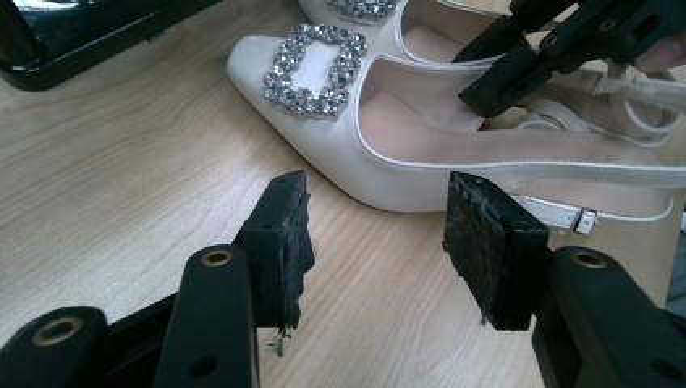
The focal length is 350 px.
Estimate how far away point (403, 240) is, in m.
0.197
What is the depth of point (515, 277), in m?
0.075
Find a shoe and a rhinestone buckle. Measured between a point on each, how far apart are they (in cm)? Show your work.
Shoe: pixel (387, 133), depth ≈ 20.8 cm
Rhinestone buckle: pixel (308, 104), depth ≈ 16.3 cm
Gap in the image plane ≈ 4.3 cm
Depth gap = 20.8 - 16.3 = 4.5 cm
Total distance = √(gap in the image plane² + depth gap²) = √(4.3² + 4.5²) = 6.2 cm
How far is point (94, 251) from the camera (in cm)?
14.9
